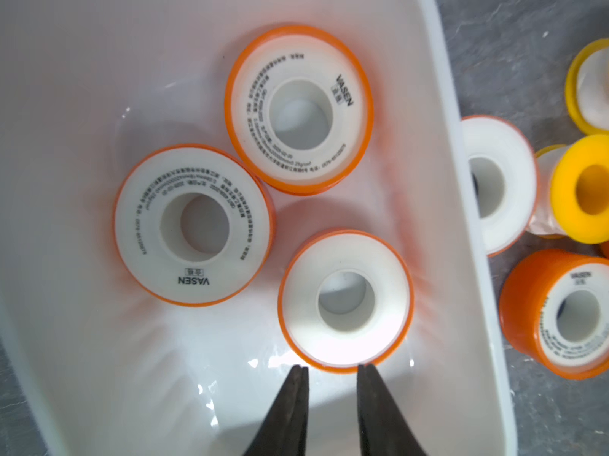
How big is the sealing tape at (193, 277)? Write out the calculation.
Physical size ≈ 6.8 cm
Edges: (139, 282), (244, 168)
Size in pixels = √((244 − 139)² + (282 − 168)²) = 155 px
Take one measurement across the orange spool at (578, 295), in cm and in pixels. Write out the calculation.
Physical size ≈ 6.7 cm
Edges: (538, 360), (601, 258)
Size in pixels = √((601 − 538)² + (360 − 258)²) = 120 px
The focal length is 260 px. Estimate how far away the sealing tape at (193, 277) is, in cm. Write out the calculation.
Depth = focal length × physical size / size in pixels = 260 × 6.8 / 155 = 11.4 cm
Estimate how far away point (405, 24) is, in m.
0.093
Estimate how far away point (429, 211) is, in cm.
11.5
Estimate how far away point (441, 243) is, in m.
0.114
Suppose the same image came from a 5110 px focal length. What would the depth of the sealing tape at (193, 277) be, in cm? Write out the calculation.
Depth = focal length × physical size / size in pixels = 5110 × 6.8 / 155 = 224.2 cm
